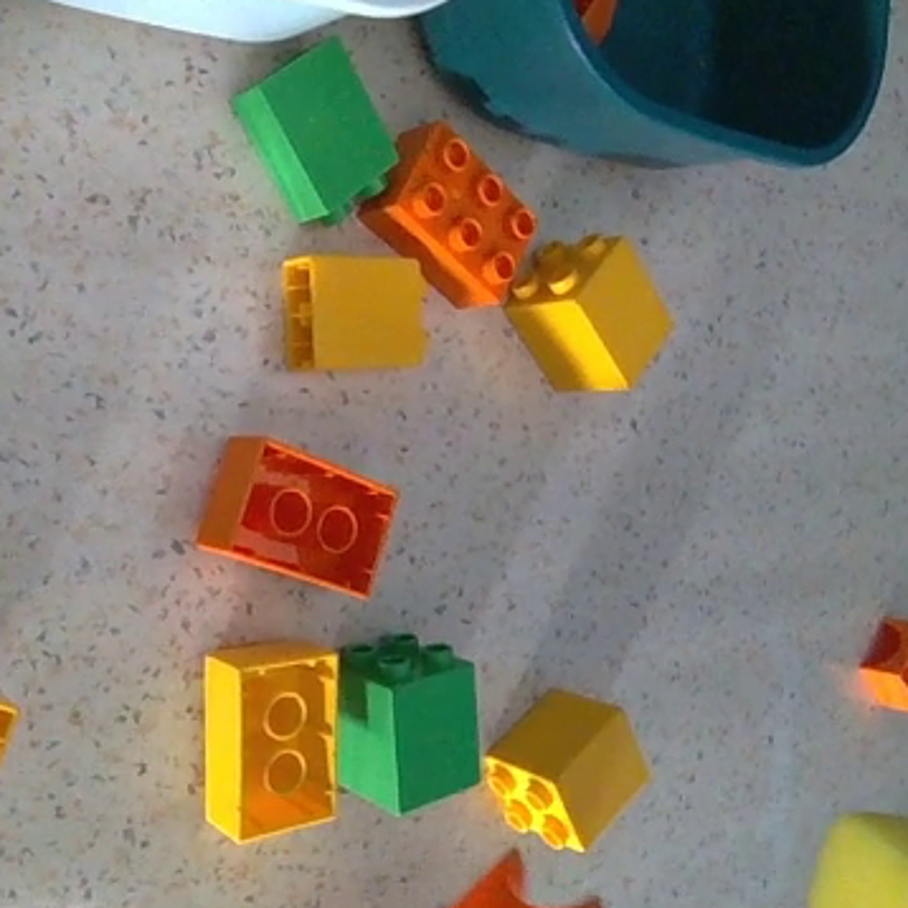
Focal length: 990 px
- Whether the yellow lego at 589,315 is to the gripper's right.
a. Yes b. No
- a. Yes
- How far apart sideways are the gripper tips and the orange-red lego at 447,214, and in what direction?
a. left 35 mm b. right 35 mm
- b. right 35 mm
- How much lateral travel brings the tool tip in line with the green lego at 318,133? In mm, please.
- Left 3 mm
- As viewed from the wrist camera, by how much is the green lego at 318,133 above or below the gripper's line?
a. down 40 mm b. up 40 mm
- b. up 40 mm
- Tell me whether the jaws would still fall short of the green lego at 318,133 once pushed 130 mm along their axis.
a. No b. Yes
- b. Yes
